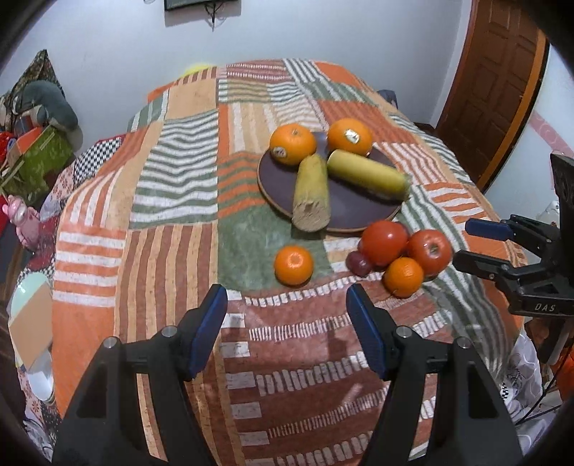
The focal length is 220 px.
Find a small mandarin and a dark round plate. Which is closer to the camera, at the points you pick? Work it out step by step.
Small mandarin: pixel (293, 265), depth ≈ 18.4 cm
Dark round plate: pixel (352, 212), depth ≈ 24.7 cm
Comparison: 18.4 < 24.7
Answer: small mandarin
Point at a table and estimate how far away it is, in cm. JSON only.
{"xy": [172, 200], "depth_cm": 26.5}
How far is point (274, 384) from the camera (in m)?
0.132
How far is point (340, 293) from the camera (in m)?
0.191
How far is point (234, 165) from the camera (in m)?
0.293
